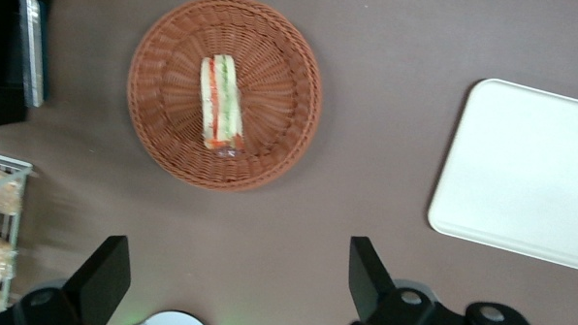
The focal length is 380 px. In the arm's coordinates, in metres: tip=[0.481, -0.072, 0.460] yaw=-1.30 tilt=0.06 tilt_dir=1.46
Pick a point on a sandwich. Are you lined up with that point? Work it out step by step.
Sandwich: at (220, 102)
Spot straight below the gripper: (276, 113)
Gap right in the image ≈ -0.076 m
Gap up in the image ≈ 0.026 m
Image right, in the arm's axes = (cos(yaw), sin(yaw)) = (cos(-1.30), sin(-1.30)) = (0.267, -0.964)
Image up, in the arm's axes = (-sin(yaw), cos(yaw)) = (0.964, 0.267)
Move = gap right × image right + gap up × image up = -0.076 × (0.267, -0.964) + 0.026 × (0.964, 0.267) = (0.005, 0.080) m
Target = tip + move = (0.481, -0.072) + (0.005, 0.080) = (0.486, 0.008) m
Length of the move = √(0.005² + 0.080²) = 0.080 m
Lined up (within 0.02 m)? 0.080 ≥ 0.02, so no
